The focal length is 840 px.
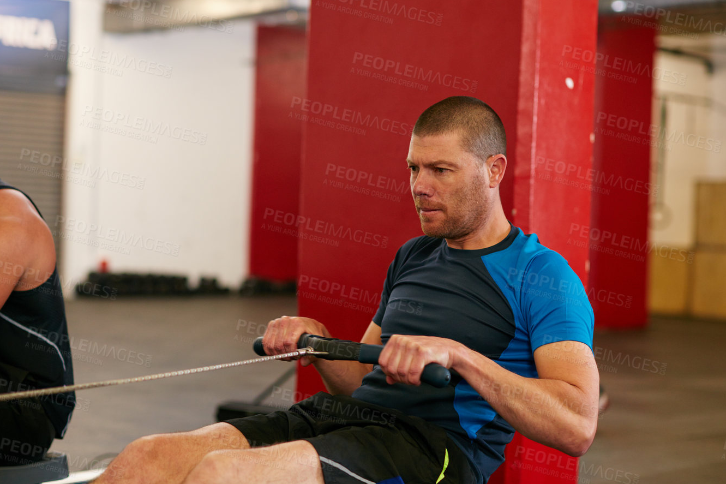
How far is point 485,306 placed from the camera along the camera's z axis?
174 centimetres

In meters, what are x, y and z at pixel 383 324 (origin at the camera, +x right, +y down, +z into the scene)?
(0.04, 0.18, 1.88)

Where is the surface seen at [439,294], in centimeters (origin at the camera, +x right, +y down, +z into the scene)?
(16, 11, 180)

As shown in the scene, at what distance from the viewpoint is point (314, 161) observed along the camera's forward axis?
8.95 feet

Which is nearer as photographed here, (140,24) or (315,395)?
(315,395)

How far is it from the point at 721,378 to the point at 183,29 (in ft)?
21.7

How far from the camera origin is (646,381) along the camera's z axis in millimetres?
5713

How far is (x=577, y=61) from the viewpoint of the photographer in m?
2.40

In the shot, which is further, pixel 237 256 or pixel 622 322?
pixel 237 256

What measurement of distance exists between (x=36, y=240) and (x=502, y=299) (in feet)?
3.70

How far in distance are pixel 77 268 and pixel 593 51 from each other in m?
7.35

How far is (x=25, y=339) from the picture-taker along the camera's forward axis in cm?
201

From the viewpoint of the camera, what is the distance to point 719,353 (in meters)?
7.14

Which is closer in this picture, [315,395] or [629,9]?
[315,395]

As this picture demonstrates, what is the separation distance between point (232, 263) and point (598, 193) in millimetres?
4290

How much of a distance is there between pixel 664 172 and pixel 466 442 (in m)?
9.24

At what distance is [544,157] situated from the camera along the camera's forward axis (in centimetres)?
229

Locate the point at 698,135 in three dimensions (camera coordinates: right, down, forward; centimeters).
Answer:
(401, -127, 1020)

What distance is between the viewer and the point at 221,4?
334 inches

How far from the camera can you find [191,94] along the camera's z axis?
9.54 metres

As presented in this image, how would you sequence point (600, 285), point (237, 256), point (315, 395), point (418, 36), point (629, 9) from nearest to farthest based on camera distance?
point (315, 395)
point (418, 36)
point (629, 9)
point (600, 285)
point (237, 256)

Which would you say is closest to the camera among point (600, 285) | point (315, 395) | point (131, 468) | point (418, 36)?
point (131, 468)

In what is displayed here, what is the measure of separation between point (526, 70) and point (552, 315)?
2.79ft
